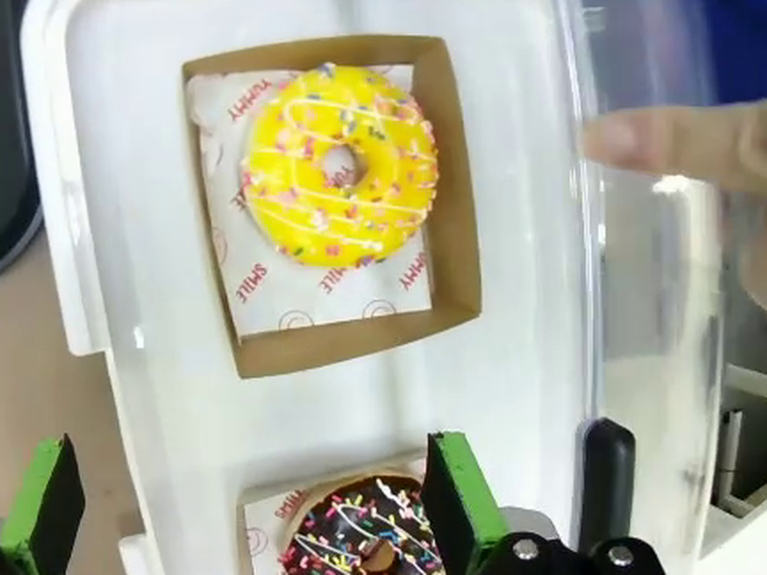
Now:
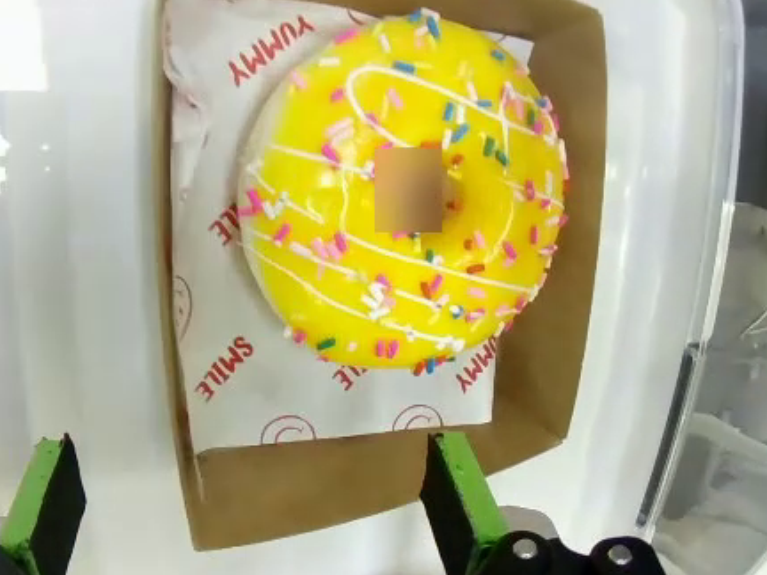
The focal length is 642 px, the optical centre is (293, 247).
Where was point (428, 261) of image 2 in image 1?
[348, 198]
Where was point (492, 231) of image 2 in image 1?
[385, 178]
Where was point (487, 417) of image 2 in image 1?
[428, 306]
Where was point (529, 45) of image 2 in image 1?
[411, 67]
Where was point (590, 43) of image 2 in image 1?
[441, 58]
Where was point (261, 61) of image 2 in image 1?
[245, 107]
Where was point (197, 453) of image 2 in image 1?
[241, 337]
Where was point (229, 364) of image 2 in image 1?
[254, 280]
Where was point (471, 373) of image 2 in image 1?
[409, 277]
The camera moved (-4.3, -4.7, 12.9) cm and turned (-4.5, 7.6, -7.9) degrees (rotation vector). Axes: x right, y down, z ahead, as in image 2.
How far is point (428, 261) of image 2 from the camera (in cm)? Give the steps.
Same point in image 1: (348, 198)
Lens distortion: small
With the camera's turn undone = (348, 198) rotated by (4.5, -7.6, 7.9) degrees = (273, 149)
Shift in x = 273 - 428 = -155 px
Pixels from centre = 273 - 293 = -20 px
Depth = (focal length × move right - pixels from centre × move ahead) / shift = (642 × (-4.3) - (-20) × 12.9) / (-155) = (-2760.6 - (-258)) / (-155) = -2502.6 / (-155) = 16.1 cm
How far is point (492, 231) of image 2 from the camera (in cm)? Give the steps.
Same point in image 1: (385, 178)
Lens distortion: small
With the camera's turn undone = (385, 178) rotated by (4.5, -7.6, 7.9) degrees = (312, 135)
Shift in x = 312 - 492 = -180 px
Pixels from centre = 312 - 293 = 19 px
Depth = (focal length × move right - pixels from centre × move ahead) / shift = (642 × (-4.3) - 19 × 12.9) / (-180) = (-2760.6 - 245.1) / (-180) = -3005.7 / (-180) = 16.7 cm
